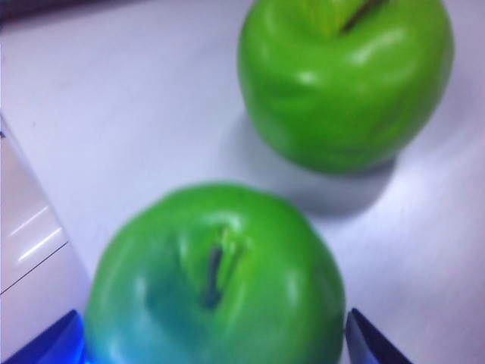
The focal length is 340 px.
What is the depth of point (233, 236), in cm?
9.4
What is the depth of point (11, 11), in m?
0.234
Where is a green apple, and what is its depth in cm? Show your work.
Position in the image: (344, 77)
Edge pixels: (240, 86), (445, 86)
Span in the image = 445 - 240 = 205 px
True span ≈ 7.2 cm
Distance from the camera = focal length * true span / span in the image = 340 * 7.2 / 205 = 11.9 cm
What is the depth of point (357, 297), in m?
0.145
